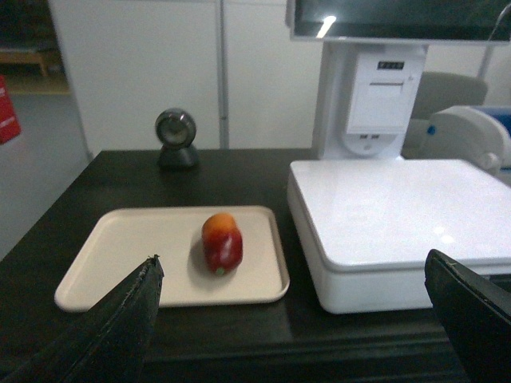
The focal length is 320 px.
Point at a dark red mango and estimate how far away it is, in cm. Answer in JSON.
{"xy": [223, 242], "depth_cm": 43.9}
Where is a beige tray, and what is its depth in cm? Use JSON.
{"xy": [136, 255], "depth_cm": 49.0}
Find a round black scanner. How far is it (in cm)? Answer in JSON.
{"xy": [176, 137], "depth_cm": 73.5}
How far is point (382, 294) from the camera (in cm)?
38.0
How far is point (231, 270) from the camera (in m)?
0.437
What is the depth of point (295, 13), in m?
0.490
